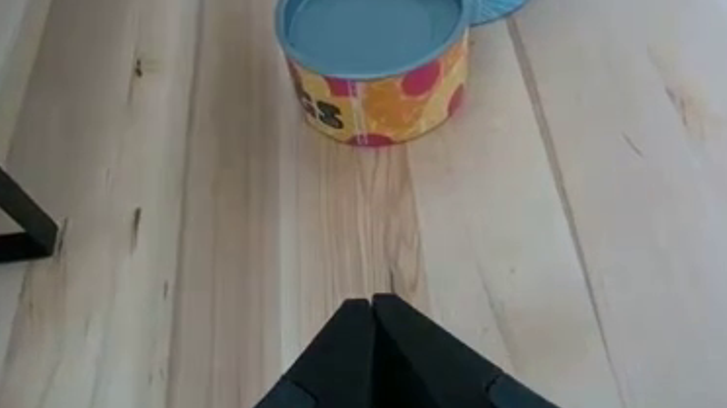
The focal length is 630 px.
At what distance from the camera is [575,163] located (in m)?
0.21

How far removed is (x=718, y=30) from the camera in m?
0.23

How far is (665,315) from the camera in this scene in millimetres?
177

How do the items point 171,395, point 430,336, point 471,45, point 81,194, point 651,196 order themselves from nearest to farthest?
point 430,336
point 171,395
point 651,196
point 81,194
point 471,45

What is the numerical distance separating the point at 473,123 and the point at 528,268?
0.06m

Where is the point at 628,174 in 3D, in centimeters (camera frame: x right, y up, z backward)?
(8.1, 0.9, -20.3)

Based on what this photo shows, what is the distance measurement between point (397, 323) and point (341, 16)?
0.492 ft

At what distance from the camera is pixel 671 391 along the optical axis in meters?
0.17

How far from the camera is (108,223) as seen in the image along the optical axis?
0.696 ft

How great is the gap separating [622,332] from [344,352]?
0.12 metres

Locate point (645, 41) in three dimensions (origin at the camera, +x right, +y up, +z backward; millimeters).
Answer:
(100, 58, -234)

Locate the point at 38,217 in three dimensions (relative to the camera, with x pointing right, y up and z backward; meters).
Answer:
(-0.107, -0.004, -0.199)

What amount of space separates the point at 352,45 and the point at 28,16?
11.3 cm

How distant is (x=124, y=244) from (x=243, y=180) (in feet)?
0.15

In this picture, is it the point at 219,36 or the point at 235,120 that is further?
the point at 219,36

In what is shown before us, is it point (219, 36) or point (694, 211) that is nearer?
point (694, 211)

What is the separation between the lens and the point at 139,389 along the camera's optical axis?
0.18m

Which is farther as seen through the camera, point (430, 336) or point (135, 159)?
point (135, 159)

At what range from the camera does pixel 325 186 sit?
0.21 metres

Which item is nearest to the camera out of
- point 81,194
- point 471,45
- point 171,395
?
point 171,395

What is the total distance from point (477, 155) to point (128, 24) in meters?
0.17

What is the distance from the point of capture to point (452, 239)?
0.644 ft

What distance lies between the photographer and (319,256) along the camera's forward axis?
0.648 feet
